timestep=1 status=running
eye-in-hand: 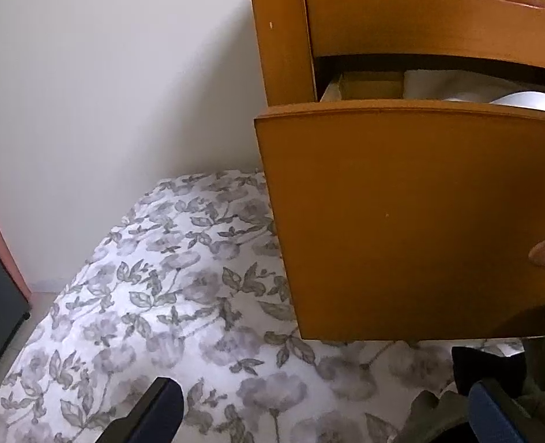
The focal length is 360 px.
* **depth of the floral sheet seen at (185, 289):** 48.4 cm.
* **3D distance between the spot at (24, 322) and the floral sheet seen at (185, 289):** 124.6 cm.
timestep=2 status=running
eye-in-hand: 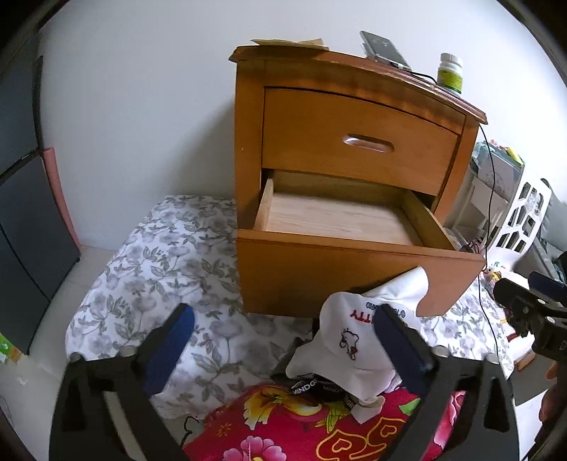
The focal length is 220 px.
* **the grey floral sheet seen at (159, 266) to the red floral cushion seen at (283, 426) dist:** 51.5 cm.
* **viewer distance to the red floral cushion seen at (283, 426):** 16.5 cm.
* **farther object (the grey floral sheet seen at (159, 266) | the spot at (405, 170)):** The grey floral sheet seen at (159, 266).
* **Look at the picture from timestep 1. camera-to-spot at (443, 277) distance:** 17.5 cm.
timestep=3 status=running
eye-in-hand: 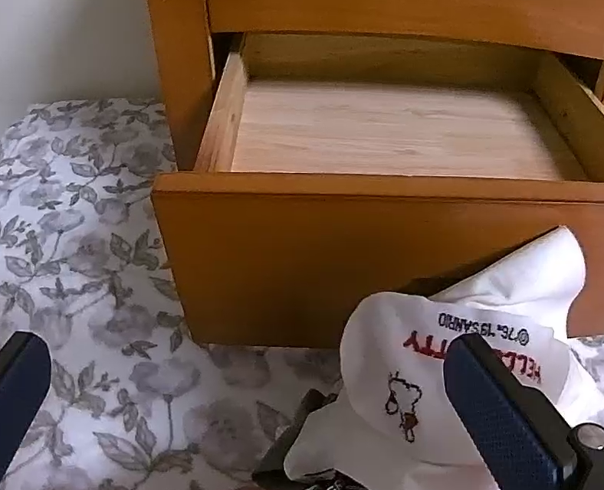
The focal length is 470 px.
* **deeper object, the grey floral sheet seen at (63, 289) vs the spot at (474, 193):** The grey floral sheet seen at (63, 289).
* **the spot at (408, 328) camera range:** 23.2 cm.
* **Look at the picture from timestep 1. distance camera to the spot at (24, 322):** 121.4 cm.
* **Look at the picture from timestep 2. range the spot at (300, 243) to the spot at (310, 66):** 27.2 cm.
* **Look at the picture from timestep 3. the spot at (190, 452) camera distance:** 39.6 cm.
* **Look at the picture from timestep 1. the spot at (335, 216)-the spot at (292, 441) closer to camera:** The spot at (335, 216).
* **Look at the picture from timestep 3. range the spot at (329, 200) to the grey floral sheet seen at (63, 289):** 41.2 cm.
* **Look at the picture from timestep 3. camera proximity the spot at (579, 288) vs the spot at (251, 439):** The spot at (579, 288).
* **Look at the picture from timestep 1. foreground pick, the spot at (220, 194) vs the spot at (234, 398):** The spot at (234, 398).
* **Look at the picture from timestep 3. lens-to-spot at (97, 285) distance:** 51.6 cm.
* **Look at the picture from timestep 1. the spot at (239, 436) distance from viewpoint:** 28.8 cm.
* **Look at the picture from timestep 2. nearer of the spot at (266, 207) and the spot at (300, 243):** The spot at (300, 243).
